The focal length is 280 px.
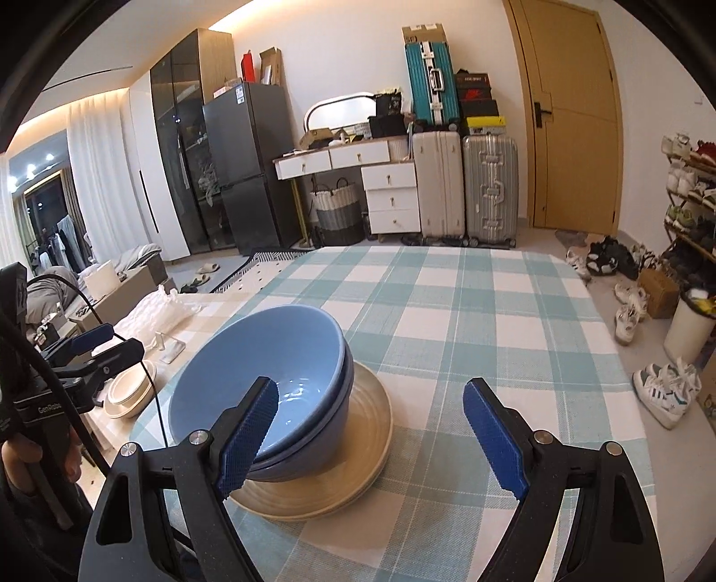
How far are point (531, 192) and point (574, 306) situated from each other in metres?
2.080

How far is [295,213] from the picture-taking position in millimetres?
2316

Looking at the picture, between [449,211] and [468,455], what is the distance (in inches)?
70.42

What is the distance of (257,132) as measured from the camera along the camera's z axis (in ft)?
5.728

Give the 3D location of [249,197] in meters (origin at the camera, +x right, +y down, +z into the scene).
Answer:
(-1.061, -0.963, 2.075)

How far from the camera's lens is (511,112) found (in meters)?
1.595

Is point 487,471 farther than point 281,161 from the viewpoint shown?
No

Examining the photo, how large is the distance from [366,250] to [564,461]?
725mm

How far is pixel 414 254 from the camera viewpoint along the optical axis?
0.683 m

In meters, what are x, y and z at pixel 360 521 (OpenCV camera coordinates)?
(-0.011, 0.205, 0.206)

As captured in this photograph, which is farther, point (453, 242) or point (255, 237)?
point (255, 237)

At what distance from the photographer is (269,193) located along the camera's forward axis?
6.628 feet

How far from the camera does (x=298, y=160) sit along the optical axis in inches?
71.37

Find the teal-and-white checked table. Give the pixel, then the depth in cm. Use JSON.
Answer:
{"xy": [470, 313], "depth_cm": 45.5}

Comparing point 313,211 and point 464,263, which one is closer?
point 464,263

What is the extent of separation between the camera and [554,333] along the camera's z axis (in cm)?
37.2

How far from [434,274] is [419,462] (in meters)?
0.414

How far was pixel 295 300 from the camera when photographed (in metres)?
0.587
